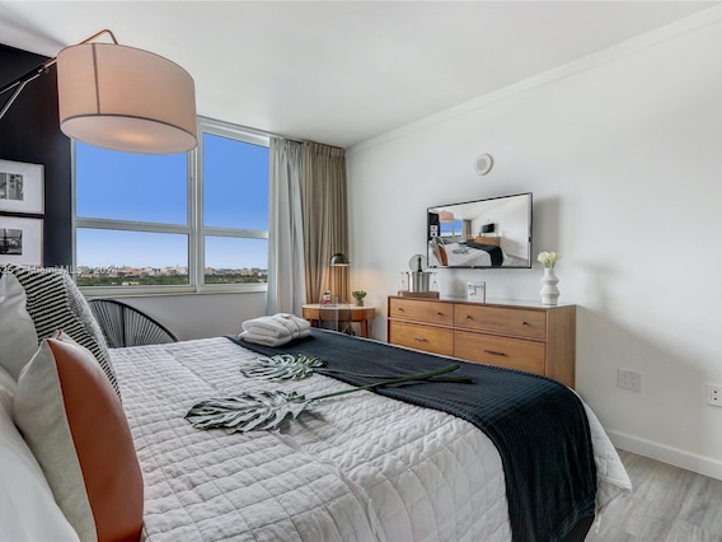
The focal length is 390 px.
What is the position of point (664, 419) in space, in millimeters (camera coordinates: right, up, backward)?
(1846, -901, -2363)

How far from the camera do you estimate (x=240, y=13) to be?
7.34 feet

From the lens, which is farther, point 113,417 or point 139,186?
point 139,186

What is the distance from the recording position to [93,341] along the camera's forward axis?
3.73ft

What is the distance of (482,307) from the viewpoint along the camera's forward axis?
2784 millimetres

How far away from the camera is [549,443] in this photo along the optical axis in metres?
1.27

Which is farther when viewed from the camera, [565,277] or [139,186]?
[139,186]

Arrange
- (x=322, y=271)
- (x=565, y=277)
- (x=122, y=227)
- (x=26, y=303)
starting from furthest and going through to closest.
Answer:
1. (x=322, y=271)
2. (x=122, y=227)
3. (x=565, y=277)
4. (x=26, y=303)

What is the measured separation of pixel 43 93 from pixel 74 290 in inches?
93.9

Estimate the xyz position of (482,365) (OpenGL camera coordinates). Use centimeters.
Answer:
(56, -44, -181)

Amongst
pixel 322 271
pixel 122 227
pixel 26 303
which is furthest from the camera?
pixel 322 271

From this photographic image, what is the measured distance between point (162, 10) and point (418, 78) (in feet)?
5.71

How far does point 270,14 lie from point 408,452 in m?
2.40

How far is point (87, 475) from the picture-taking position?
635 mm

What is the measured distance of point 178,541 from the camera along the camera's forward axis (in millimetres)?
671

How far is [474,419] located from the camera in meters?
1.16

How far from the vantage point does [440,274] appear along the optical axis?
3685 millimetres

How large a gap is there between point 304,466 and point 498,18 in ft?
8.33

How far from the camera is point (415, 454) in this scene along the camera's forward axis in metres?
0.98

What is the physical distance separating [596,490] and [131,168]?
3991 millimetres

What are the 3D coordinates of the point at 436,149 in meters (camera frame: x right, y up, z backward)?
(0.72, 1.15, -3.70)

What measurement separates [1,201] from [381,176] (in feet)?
10.4

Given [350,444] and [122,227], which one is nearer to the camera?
[350,444]
